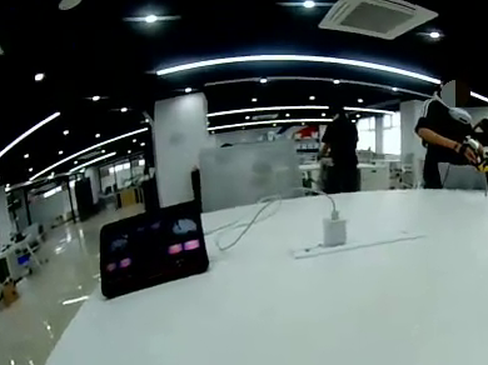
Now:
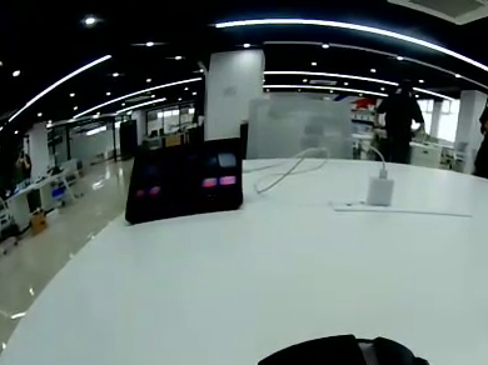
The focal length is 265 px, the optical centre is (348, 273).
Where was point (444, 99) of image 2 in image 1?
[385, 114]
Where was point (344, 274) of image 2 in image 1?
[315, 321]
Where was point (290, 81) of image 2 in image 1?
[234, 120]
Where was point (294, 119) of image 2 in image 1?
[242, 161]
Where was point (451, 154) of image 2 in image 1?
[399, 167]
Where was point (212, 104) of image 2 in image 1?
[161, 154]
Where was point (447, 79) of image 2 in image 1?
[385, 94]
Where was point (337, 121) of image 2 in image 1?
[283, 156]
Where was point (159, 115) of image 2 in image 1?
[111, 170]
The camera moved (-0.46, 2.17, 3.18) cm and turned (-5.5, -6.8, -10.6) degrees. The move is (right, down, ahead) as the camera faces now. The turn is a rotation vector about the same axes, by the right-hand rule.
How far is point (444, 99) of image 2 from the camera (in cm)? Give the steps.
Match in image 1: (385, 114)
Lens distortion: too large to triangulate
Depth by eye ≈ 497.2 cm
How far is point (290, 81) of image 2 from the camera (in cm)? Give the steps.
Match in image 1: (234, 120)
Lens distortion: too large to triangulate
Depth by eye ≈ 484.3 cm
